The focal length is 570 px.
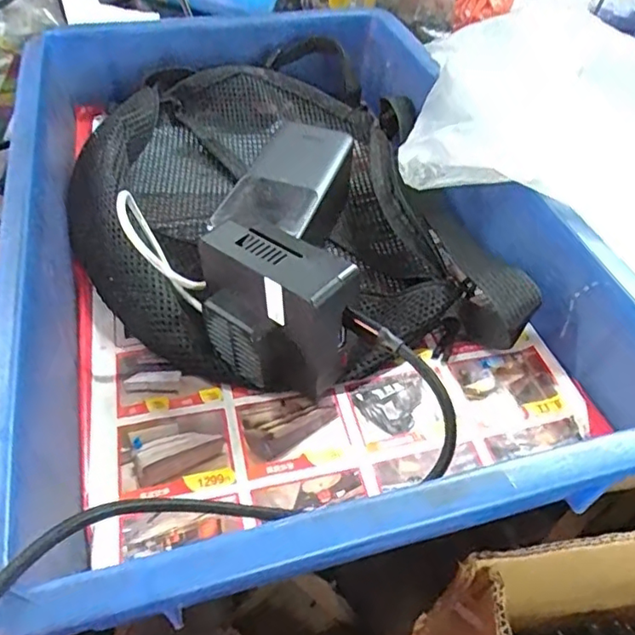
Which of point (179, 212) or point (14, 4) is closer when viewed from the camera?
point (179, 212)

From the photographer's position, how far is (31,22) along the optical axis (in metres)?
0.571

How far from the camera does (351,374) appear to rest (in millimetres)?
310

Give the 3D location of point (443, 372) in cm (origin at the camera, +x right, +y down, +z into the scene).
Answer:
(7.0, 3.0, 31.7)

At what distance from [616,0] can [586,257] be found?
0.552 meters

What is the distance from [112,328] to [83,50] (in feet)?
0.911

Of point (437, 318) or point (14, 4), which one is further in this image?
point (14, 4)

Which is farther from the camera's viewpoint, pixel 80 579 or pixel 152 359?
pixel 152 359

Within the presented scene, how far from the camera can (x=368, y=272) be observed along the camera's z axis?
37.6 centimetres

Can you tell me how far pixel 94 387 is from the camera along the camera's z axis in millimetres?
307

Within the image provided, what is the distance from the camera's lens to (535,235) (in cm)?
32.4

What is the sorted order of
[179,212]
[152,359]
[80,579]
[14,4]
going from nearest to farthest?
[80,579] → [152,359] → [179,212] → [14,4]

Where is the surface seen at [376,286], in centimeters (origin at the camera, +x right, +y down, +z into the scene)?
(3.8, -2.0, 36.4)

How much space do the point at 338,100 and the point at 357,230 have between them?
0.135 metres

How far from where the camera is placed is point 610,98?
0.389 m

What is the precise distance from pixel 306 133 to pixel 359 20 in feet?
0.549

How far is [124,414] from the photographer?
296mm

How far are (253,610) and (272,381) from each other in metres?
0.687

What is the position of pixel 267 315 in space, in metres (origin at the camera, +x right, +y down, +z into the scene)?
(-0.024, -0.001, 0.273)

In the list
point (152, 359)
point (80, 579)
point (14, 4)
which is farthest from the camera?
point (14, 4)

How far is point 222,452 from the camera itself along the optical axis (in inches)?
11.14

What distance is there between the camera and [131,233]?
0.974ft

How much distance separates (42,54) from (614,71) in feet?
1.284
